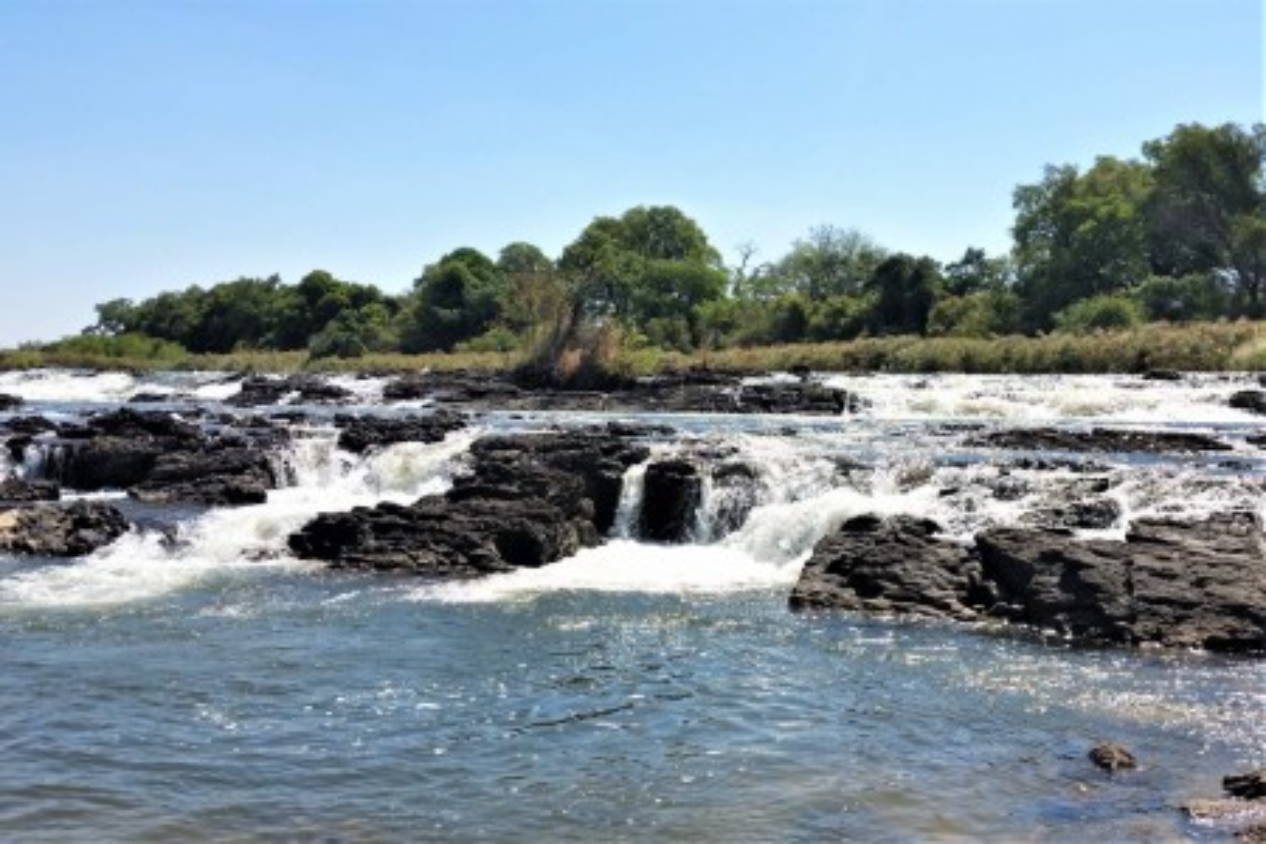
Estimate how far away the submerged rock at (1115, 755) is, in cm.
826.6
